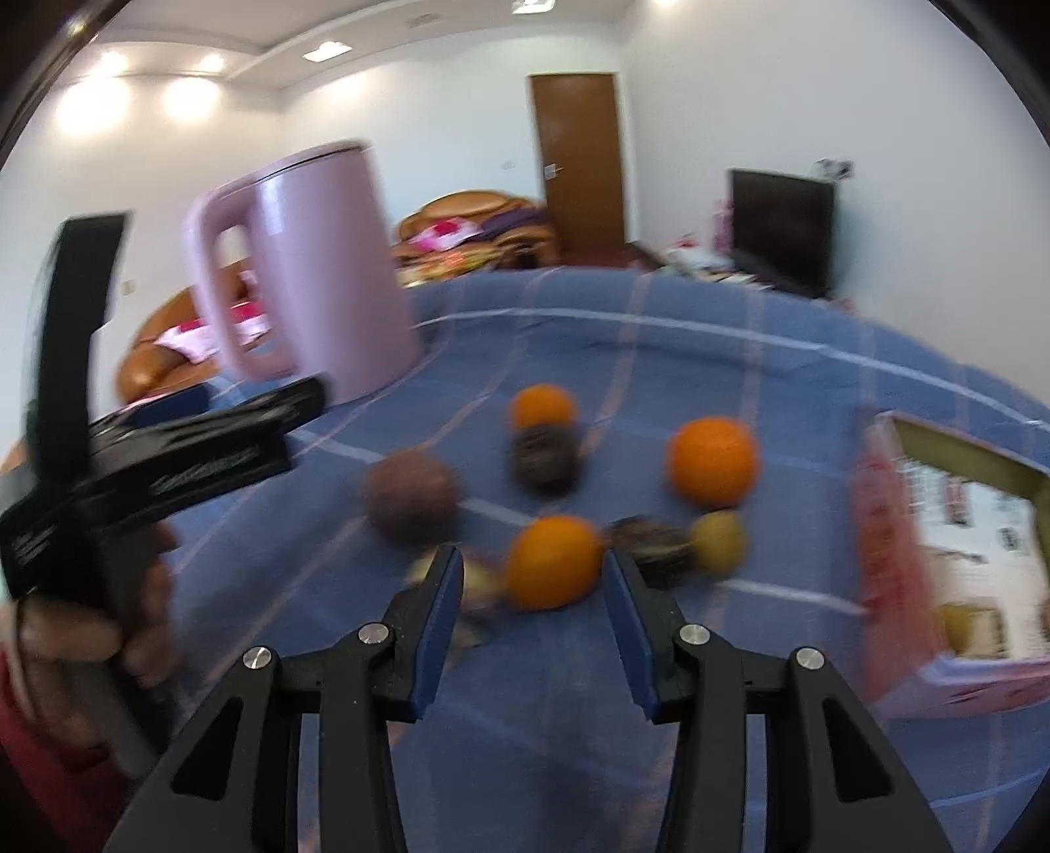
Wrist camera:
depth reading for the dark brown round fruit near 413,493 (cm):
16
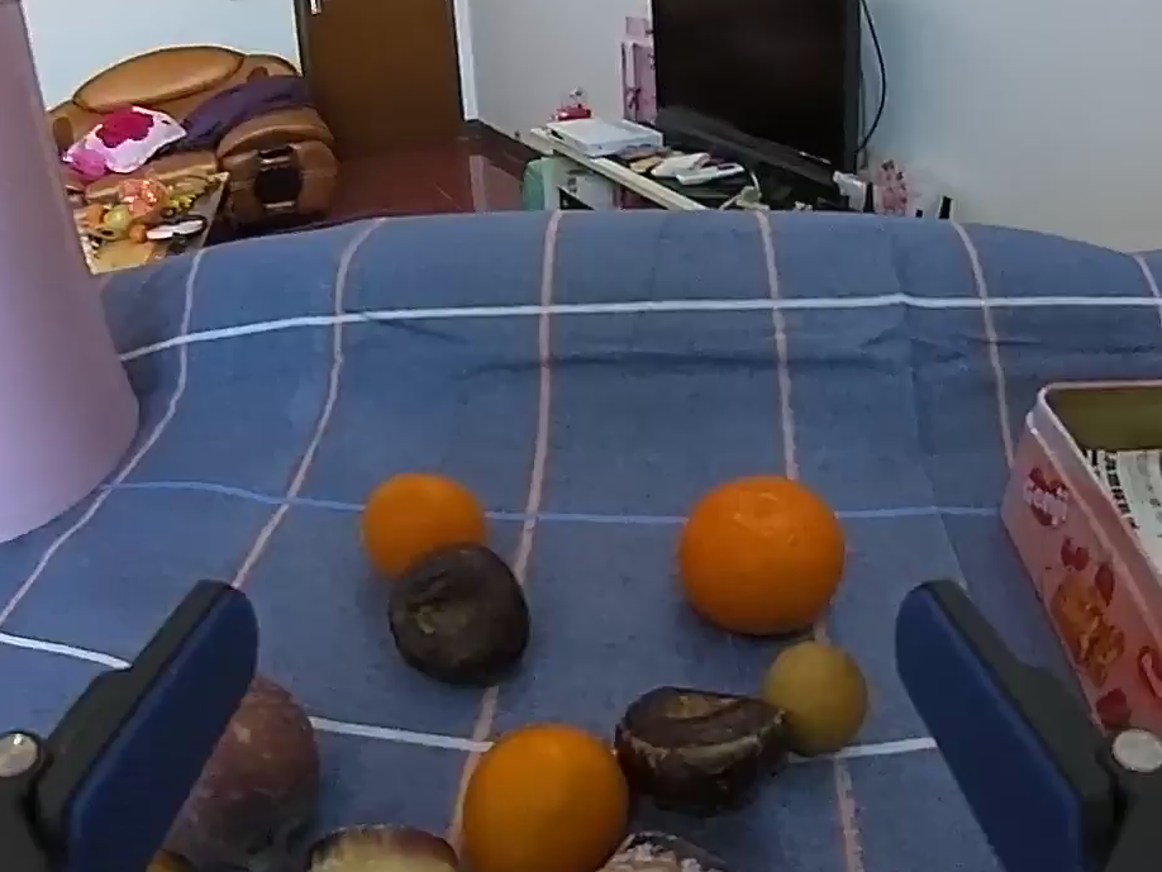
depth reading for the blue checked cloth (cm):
30
